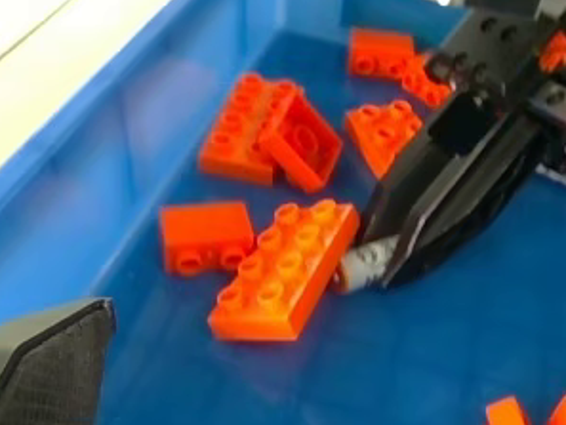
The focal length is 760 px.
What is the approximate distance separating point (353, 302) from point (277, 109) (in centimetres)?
8.4

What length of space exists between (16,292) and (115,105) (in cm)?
7.0

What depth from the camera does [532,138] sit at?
260mm

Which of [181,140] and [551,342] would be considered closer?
[551,342]

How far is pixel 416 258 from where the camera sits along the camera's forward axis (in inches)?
10.04

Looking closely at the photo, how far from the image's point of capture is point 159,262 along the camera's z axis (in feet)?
0.848

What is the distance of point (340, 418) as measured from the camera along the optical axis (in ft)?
0.722

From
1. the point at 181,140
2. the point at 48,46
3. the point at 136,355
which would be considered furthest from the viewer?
the point at 48,46

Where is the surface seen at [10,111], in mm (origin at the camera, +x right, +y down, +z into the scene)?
(-114, -42, 322)

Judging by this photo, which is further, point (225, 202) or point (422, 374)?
point (225, 202)

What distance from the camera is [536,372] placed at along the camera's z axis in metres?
0.238

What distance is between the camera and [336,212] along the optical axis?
0.255 m

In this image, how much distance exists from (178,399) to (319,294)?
0.056 metres

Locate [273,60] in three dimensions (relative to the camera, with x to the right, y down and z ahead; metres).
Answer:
(-0.004, -0.072, 0.365)

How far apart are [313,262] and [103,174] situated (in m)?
0.073

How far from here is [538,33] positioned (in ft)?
0.796

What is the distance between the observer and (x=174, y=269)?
25.5 cm

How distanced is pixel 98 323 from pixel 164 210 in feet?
0.555

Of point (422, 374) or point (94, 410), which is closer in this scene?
point (94, 410)

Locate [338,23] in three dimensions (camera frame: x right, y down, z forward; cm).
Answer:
(2.8, -9.3, 38.0)

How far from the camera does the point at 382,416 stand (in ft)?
0.728

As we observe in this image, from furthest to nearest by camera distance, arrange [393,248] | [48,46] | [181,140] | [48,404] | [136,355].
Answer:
[48,46]
[181,140]
[393,248]
[136,355]
[48,404]

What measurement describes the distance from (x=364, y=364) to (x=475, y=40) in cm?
11.5
